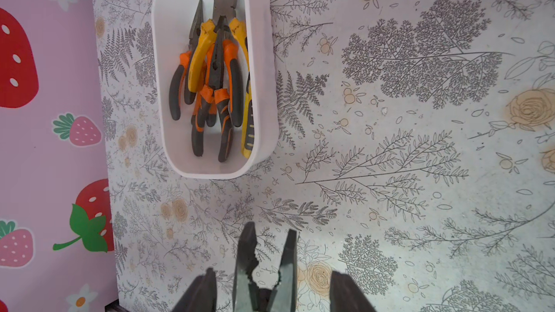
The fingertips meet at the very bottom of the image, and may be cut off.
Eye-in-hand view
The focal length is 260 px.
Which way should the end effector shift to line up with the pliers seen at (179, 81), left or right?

left

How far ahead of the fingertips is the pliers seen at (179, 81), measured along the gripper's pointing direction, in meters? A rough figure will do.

0.29 m

